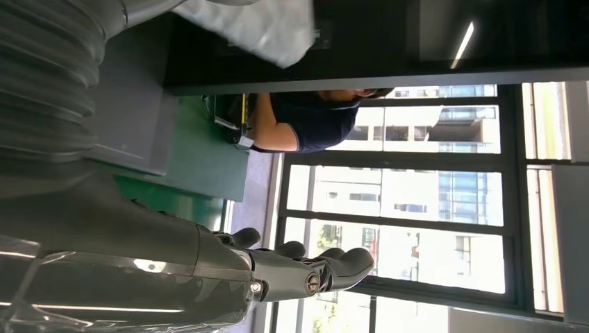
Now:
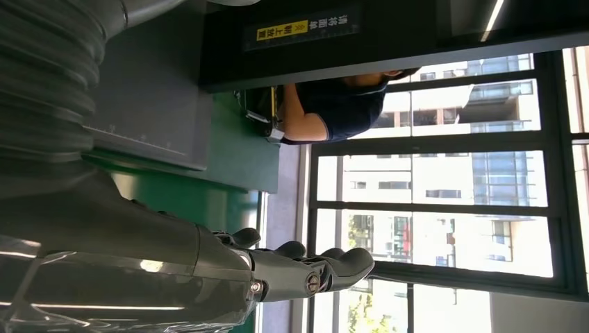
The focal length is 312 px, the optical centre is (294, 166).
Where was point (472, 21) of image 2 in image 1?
[442, 49]
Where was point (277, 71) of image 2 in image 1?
[249, 79]
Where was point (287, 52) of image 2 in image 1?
[259, 61]
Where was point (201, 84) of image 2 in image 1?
[167, 87]
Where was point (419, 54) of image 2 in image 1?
[390, 75]
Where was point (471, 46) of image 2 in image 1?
[440, 72]
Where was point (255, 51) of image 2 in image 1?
[226, 57]
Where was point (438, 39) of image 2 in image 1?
[408, 63]
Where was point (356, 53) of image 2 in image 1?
[328, 68]
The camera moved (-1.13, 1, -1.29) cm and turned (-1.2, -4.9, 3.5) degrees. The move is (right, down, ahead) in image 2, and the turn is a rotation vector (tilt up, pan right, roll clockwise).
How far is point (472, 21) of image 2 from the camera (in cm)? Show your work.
Match in image 1: (442, 49)
Lens distortion: small
With the camera's turn undone = (442, 49) rotated by (1.2, 4.9, -3.5) degrees = (469, 26)
Disparity in y = 26 - 21 = 5 px, too small to triangulate
Depth by eye ~ 33.3 cm
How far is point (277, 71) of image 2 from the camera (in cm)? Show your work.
Match in image 1: (249, 79)
Lens distortion: small
With the camera's turn undone = (249, 79) rotated by (1.2, 4.9, -3.5) degrees = (270, 75)
Disparity in x = 270 - 277 = -7 px, too small to triangulate
Depth by eye ~ 44.0 cm
